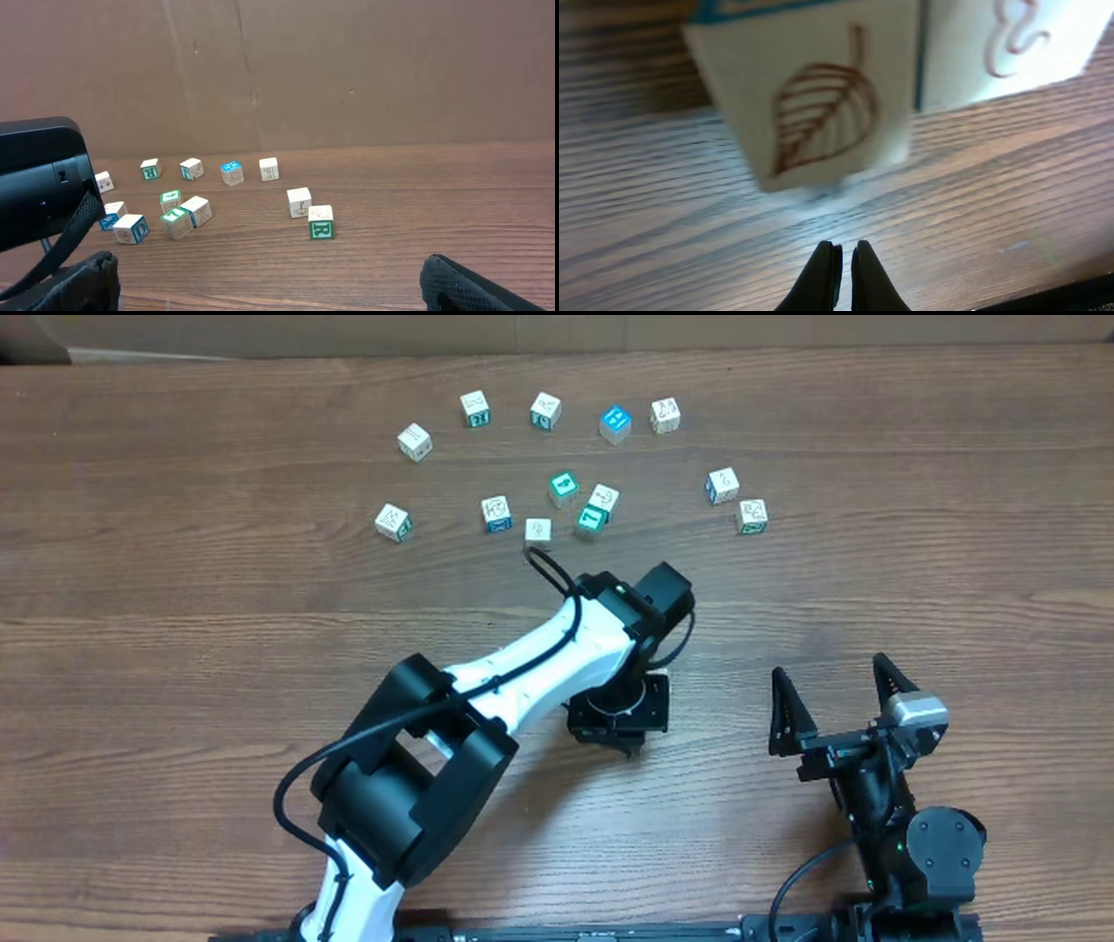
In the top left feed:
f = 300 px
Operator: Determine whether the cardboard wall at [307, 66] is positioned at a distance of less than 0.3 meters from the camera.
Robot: Nope.
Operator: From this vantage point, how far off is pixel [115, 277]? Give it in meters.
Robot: Roughly 0.091 meters.
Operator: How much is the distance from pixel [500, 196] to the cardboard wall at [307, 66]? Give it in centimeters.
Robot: The distance is about 37.4 centimeters.
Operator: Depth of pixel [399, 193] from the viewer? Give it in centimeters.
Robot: It's about 45.3 centimeters away.
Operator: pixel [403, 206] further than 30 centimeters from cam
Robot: Yep.
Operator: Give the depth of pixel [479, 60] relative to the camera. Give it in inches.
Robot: Pixel [479, 60] sits about 20.5 inches away.
